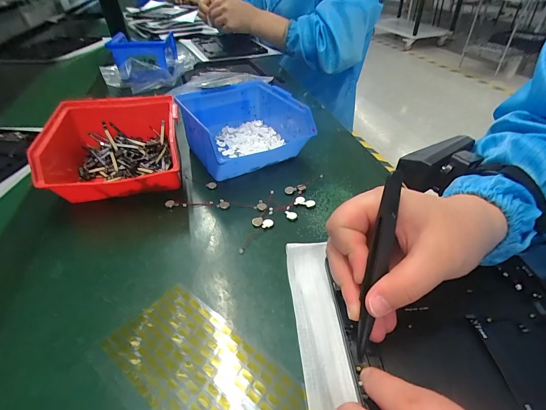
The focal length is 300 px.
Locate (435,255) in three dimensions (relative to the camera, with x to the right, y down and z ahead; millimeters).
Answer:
(92, 29, 167)

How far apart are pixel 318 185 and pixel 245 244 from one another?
114mm

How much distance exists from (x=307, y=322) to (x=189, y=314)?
81mm

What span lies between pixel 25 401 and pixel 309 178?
11.15 inches

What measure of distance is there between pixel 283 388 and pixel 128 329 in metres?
0.11

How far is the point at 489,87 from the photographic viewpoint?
1.99m

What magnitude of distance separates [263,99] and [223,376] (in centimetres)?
32.3

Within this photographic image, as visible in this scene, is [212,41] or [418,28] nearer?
[212,41]

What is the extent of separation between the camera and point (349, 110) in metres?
0.80

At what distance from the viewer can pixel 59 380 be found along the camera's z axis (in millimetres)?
170

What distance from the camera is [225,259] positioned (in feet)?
0.80

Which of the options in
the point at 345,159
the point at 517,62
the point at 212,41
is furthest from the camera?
the point at 517,62

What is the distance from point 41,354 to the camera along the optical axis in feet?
0.59

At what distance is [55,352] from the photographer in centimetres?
18.1

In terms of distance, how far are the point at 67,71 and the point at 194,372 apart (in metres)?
0.79

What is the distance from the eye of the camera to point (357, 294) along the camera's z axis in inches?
7.20

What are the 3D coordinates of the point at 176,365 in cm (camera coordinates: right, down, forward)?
(-5.8, 9.7, 17.9)

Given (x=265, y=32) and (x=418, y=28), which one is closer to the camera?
(x=265, y=32)

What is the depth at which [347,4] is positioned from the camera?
1.807ft

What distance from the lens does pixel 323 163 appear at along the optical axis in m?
0.36

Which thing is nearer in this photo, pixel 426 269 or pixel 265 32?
pixel 426 269

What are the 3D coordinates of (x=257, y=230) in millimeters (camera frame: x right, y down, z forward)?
(-14, 24, 269)

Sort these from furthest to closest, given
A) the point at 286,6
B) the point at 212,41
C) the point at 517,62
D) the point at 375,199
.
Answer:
the point at 517,62, the point at 212,41, the point at 286,6, the point at 375,199
